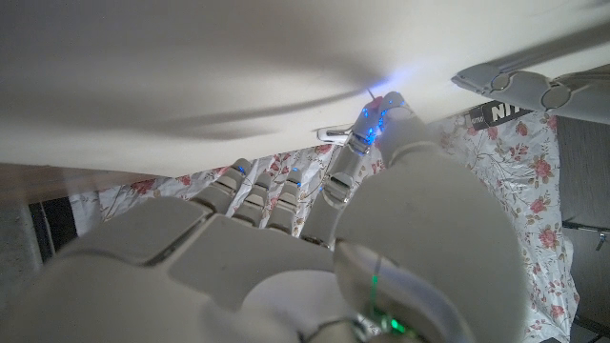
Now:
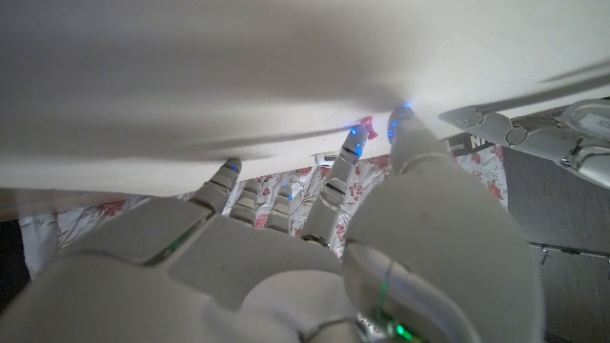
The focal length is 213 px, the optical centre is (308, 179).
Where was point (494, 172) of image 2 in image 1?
[544, 146]
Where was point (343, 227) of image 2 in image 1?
hidden
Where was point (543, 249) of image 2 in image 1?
[600, 233]
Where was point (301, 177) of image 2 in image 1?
[320, 155]
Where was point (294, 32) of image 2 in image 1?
out of view
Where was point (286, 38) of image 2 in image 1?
out of view
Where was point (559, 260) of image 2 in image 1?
out of view
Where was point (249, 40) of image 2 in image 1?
out of view
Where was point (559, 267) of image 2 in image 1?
out of view
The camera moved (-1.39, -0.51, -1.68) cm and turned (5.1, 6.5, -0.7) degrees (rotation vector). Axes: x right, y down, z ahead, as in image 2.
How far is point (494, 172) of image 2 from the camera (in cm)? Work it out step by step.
Same point in image 1: (544, 146)
Lens distortion: small
With the camera's turn undone = (544, 146) rotated by (-5.1, -6.5, 0.7) degrees = (495, 170)
Shift in y = 170 - 172 = -2 px, too small to triangulate
Estimated depth ≈ 89.1 cm
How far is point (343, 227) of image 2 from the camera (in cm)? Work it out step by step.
Same point in image 1: hidden, so can't triangulate
Estimated depth ≈ 68.5 cm
